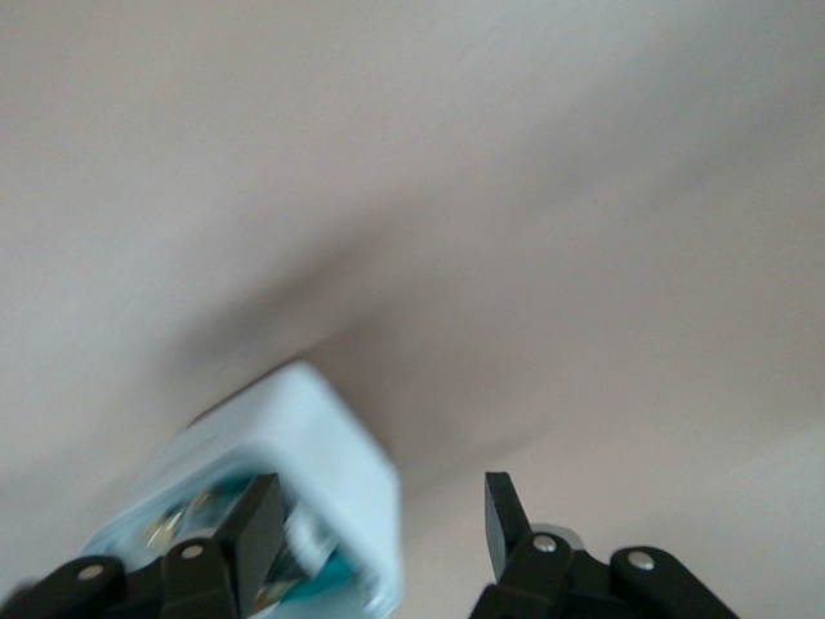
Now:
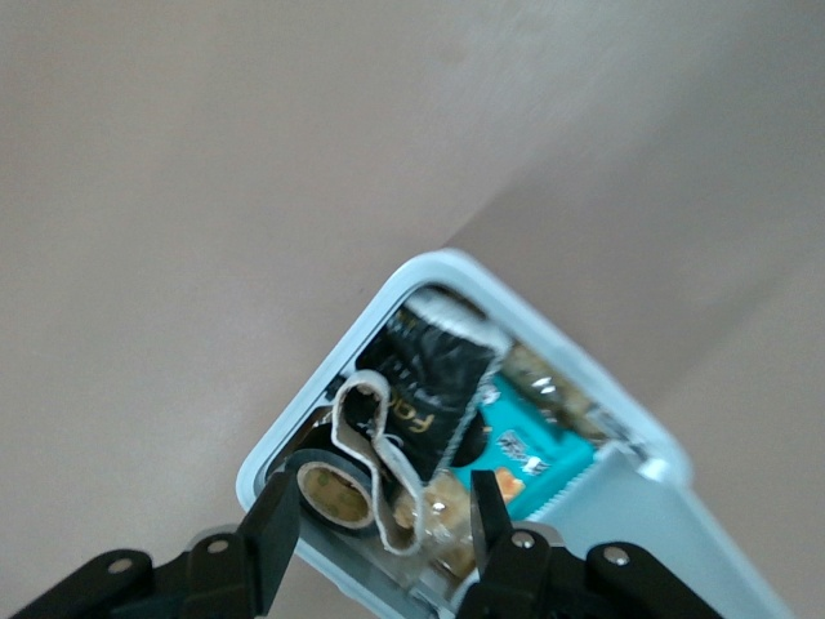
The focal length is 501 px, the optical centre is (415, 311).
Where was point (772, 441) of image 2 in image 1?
hidden
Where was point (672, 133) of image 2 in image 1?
[480, 332]
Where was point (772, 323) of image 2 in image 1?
[511, 468]
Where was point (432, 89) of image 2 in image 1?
[306, 244]
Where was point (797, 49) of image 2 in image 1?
[575, 304]
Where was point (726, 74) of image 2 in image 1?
[527, 304]
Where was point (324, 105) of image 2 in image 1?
[209, 226]
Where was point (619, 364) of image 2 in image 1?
[402, 470]
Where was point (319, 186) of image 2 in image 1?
[192, 289]
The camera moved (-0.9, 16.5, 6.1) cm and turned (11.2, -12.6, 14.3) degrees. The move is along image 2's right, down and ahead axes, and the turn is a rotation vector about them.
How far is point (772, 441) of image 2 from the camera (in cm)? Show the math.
Match in image 1: hidden, so can't triangulate
Depth by eye: about 30.9 cm
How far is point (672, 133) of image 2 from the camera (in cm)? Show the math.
Match in image 1: (480, 332)
Lens distortion: small
With the camera's turn undone = (480, 332) rotated by (-11.2, 12.6, -14.3) degrees = (616, 403)
Disparity in y = 403 - 133 = 270 px
Pixels from centre = 403 - 311 = 92 px
Depth = (focal length * move down - pixels from centre * move ahead) / disparity = (501 * 16.5 - 92 * 6.1) / 270 = (8266.5 - 561.2) / 270 = 7705.3 / 270 = 28.5 cm
